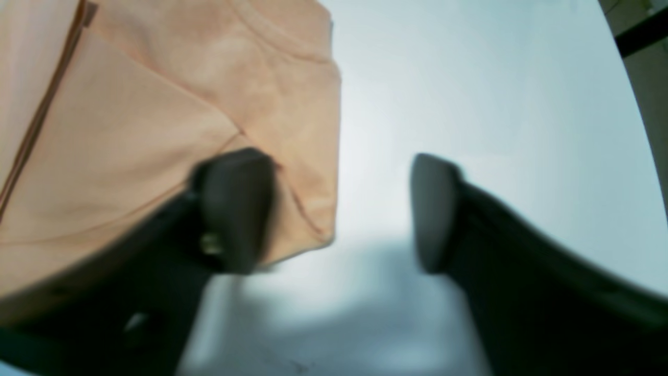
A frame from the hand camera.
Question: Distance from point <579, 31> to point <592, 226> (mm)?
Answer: 102 mm

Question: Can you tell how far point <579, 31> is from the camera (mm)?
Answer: 149 mm

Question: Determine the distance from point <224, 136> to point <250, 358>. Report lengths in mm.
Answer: 101 mm

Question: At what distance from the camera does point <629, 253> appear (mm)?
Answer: 140 mm

